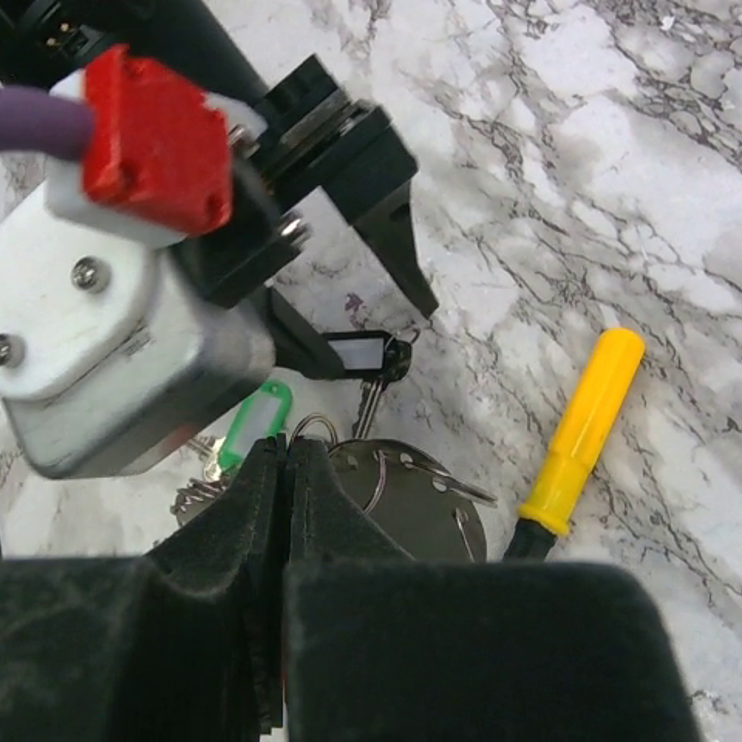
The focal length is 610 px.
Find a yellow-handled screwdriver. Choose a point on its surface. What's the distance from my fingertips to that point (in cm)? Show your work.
Where the fingertips would meet: pixel (296, 455), depth ≈ 14.9 cm
Yellow-handled screwdriver: pixel (591, 413), depth ≈ 21.6 cm
Forward = object depth - fingertip depth = 21.6 - 14.9 = 6.7 cm
Right of the fingertips ≈ 10.3 cm
Down from the fingertips ≈ -0.6 cm
Total distance = √(forward² + right² + down²) = √(6.7² + 10.3² + (-0.6)²) = 12.3 cm
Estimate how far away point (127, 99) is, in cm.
7.3
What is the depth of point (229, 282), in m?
0.093
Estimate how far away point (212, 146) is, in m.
0.084
